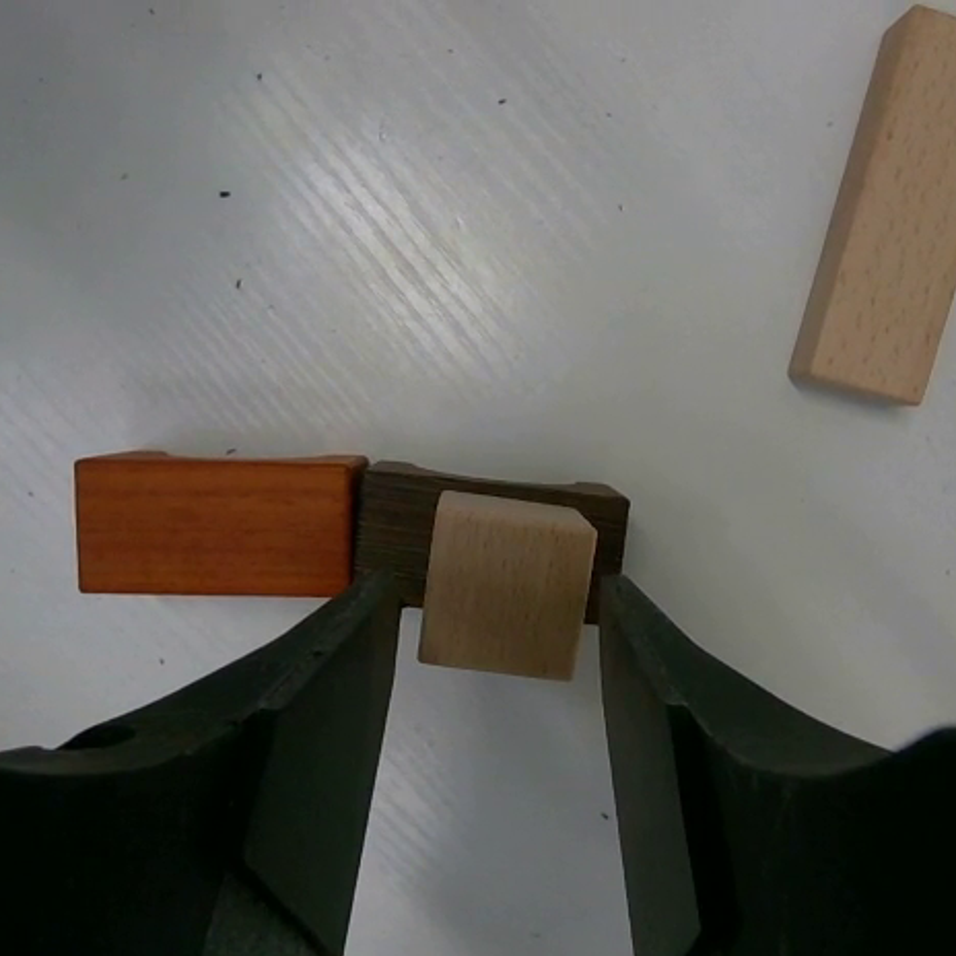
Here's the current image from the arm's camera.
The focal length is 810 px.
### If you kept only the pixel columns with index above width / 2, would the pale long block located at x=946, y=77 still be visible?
Yes.

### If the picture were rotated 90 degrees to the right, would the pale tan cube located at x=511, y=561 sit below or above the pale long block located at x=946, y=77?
Above.

